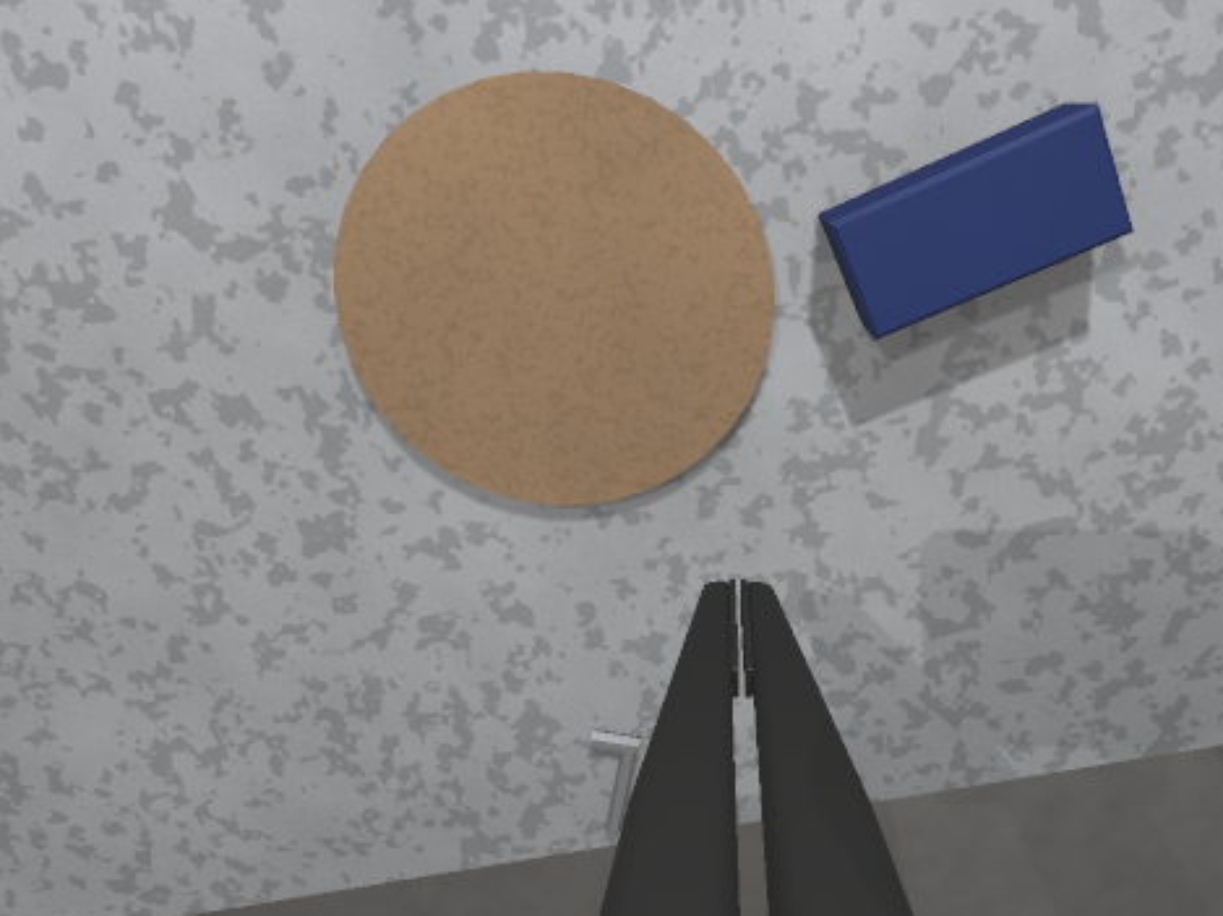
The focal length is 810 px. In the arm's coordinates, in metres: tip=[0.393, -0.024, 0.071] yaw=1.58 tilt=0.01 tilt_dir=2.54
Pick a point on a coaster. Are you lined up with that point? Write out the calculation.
Coaster: pixel (554, 288)
Spot straight below the gripper: (728, 452)
Gap right in the image ≈ -0.040 m
Gap up in the image ≈ 0.041 m
Image right, in the arm's axes = (cos(yaw), sin(yaw)) = (cos(1.58), sin(1.58)) = (-0.009, 1.000)
Image up, in the arm's axes = (-sin(yaw), cos(yaw)) = (-1.000, -0.009)
Move = gap right · image right + gap up · image up = -0.040 · (-0.009, 1.000) + 0.041 · (-1.000, -0.009) = (-0.041, -0.040) m
Target = tip + move = (0.393, -0.024) + (-0.041, -0.040) = (0.352, -0.064) m
Length of the move = √((-0.041)² + (-0.040)²) = 0.057 m
Lined up (within 0.02 m)? 0.057 ≥ 0.02, so no
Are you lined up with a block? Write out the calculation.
Block: pixel (979, 217)
Spot straight below the gripper: (728, 452)
Gap right in the image ≈ 0.048 m
Gap up in the image ≈ 0.059 m
Image right, in the arm's axes = (cos(yaw), sin(yaw)) = (cos(1.58), sin(1.58)) = (-0.009, 1.000)
Image up, in the arm's axes = (-sin(yaw), cos(yaw)) = (-1.000, -0.009)
Move = gap right · image right + gap up · image up = 0.048 · (-0.009, 1.000) + 0.059 · (-1.000, -0.009) = (-0.059, 0.047) m
Target = tip + move = (0.393, -0.024) + (-0.059, 0.047) = (0.334, 0.023) m
Length of the move = √((-0.059)² + 0.047²) = 0.075 m
Lined up (within 0.02 m)? 0.075 ≥ 0.02, so no
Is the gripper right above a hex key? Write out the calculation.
Hex key: pixel (621, 773)
Spot straight below the gripper: (728, 452)
Gap right in the image ≈ -0.029 m
Gap up in the image ≈ -0.094 m
Image right, in the arm's axes = (cos(yaw), sin(yaw)) = (cos(1.58), sin(1.58)) = (-0.009, 1.000)
Image up, in the arm's axes = (-sin(yaw), cos(yaw)) = (-1.000, -0.009)
Move = gap right · image right + gap up · image up = -0.029 · (-0.009, 1.000) + (-0.094) · (-1.000, -0.009) = (0.094, -0.028) m
Target = tip + move = (0.393, -0.024) + (0.094, -0.028) = (0.487, -0.052) m
Length of the move = √(0.094² + (-0.028)²) = 0.098 m
Lined up (within 0.02 m)? 0.098 ≥ 0.02, so no
